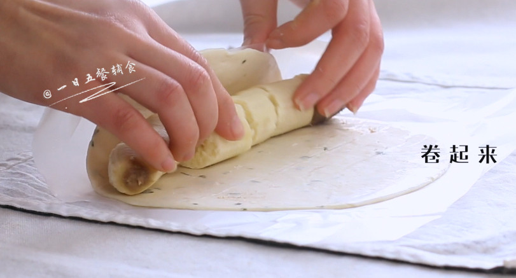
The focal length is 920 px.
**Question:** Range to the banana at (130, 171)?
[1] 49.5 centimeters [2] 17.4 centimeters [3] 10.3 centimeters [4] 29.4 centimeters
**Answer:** 1

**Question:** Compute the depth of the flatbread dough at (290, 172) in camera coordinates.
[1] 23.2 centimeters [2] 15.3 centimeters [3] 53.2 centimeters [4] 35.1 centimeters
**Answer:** 3

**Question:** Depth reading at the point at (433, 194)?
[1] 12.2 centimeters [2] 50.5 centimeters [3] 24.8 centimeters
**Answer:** 2

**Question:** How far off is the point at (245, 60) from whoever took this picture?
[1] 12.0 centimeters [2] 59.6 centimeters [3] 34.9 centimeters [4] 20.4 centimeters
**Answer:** 2

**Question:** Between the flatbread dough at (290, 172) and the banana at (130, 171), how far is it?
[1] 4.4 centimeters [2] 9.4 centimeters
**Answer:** 2

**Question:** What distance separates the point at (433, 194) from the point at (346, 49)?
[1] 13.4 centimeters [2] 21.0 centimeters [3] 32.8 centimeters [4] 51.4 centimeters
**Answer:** 1

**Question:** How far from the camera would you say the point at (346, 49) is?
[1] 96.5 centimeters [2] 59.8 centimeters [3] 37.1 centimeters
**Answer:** 2

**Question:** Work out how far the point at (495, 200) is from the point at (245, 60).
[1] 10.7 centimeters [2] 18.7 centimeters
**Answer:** 2

